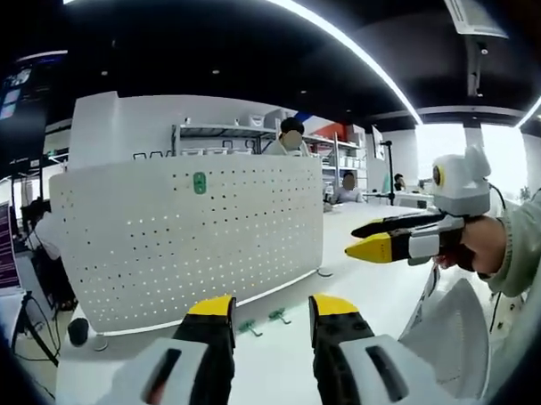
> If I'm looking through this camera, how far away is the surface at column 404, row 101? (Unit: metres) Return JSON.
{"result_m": 2.638}
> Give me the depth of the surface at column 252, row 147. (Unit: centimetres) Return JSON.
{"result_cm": 327.3}
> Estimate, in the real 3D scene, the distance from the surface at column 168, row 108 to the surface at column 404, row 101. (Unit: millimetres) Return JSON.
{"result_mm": 4247}
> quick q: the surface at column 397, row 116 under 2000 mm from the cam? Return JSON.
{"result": false}
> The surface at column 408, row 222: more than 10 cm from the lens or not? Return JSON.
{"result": true}
